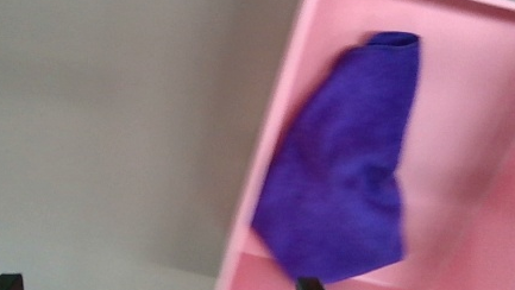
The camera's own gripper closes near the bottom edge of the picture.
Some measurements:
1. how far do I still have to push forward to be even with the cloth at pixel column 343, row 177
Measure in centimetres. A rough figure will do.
25 cm
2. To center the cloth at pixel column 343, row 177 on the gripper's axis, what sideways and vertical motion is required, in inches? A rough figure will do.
right by 6 in and down by 1 in
